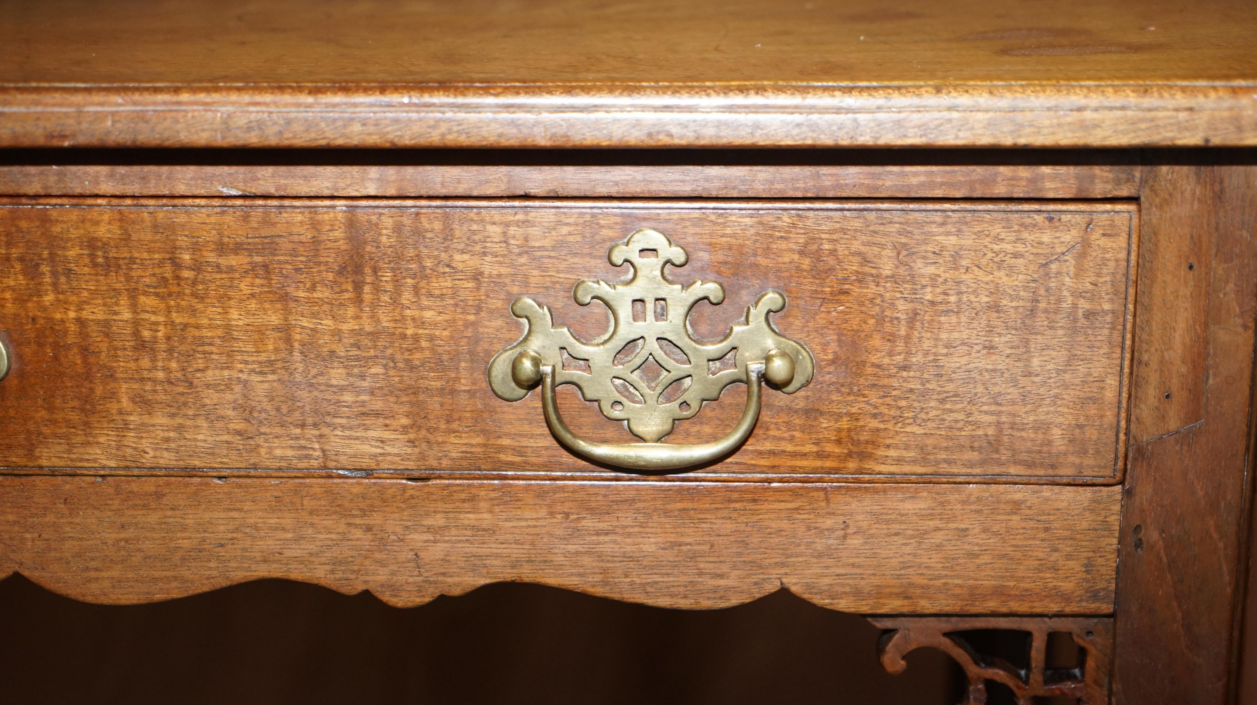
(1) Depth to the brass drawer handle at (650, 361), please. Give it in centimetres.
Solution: I'd estimate 39.1 centimetres.
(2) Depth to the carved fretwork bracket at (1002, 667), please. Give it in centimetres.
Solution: I'd estimate 42.6 centimetres.
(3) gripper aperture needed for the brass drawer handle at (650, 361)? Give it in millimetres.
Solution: I'd say 99 millimetres.
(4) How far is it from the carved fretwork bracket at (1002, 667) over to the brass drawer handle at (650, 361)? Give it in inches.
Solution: Just about 6.4 inches.
